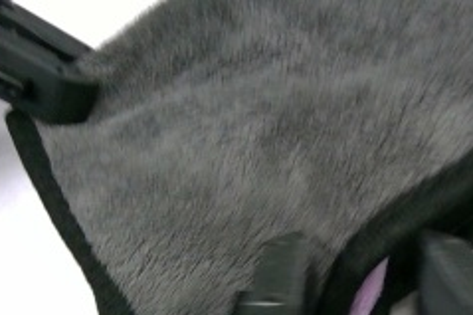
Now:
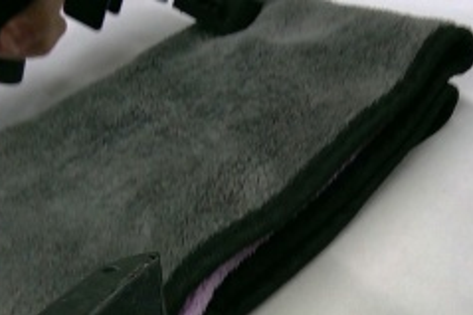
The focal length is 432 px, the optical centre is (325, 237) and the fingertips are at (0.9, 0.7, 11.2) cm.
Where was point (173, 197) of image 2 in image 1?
[338, 135]
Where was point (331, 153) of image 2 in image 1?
out of view
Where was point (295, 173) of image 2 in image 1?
out of view
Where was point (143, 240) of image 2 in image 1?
[296, 191]
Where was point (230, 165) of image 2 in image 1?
[416, 97]
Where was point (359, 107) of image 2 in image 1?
out of view
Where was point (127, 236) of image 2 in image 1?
[273, 184]
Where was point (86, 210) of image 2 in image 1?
[206, 148]
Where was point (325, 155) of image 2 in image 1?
out of view
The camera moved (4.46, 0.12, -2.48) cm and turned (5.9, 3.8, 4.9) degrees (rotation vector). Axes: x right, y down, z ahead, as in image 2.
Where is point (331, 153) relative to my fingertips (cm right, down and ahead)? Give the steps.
In image 1: out of view, so can't triangulate
Estimated depth ≈ 14.4 cm
Right of the camera = (x - centre x) · depth / focal length = (331 - 325) · 14.4 / 432 = 0.2 cm
Down from the camera = (y - centre y) · depth / focal length = (153 - 237) · 14.4 / 432 = -2.8 cm
From the fingertips = (right, down, depth) - fingertips = (0.2, -2.8, 14.4) - (0.9, 0.7, 11.2) = (-0.7, -3.5, 3.2) cm
Would the fingertips close on that exact spot? no
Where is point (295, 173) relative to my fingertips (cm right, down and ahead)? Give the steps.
In image 1: out of view, so can't triangulate
Estimated depth ≈ 14.3 cm
Right of the camera = (x - centre x) · depth / focal length = (295 - 325) · 14.3 / 432 = -1.0 cm
Down from the camera = (y - centre y) · depth / focal length = (173 - 237) · 14.3 / 432 = -2.1 cm
From the fingertips = (right, down, depth) - fingertips = (-1.0, -2.1, 14.3) - (0.9, 0.7, 11.2) = (-1.9, -2.8, 3.1) cm
Would the fingertips close on that exact spot? no
